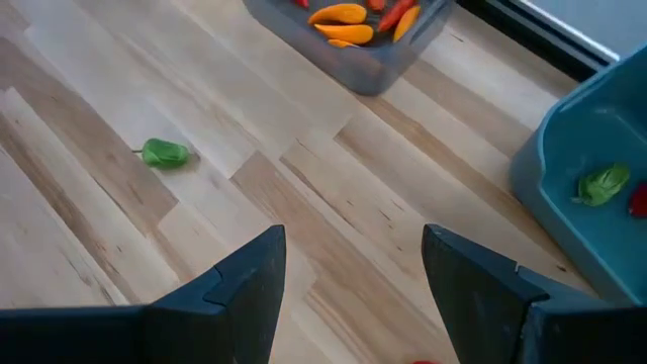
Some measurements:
Could you estimate how far the teal bin @ (566, 152) is from the fingertips of the gripper? Tell me briefly.
25.1cm, roughly.
